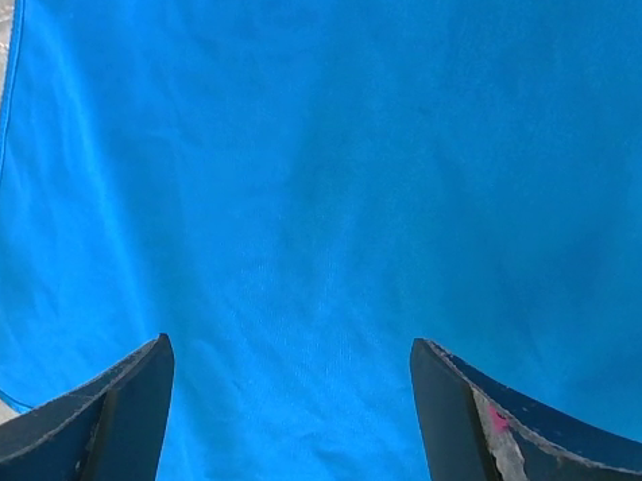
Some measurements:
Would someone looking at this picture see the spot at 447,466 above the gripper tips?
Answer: Nope
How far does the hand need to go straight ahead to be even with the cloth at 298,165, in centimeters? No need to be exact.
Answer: Around 11 cm
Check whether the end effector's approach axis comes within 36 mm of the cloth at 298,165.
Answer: Yep
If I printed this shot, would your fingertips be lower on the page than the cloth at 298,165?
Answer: Yep
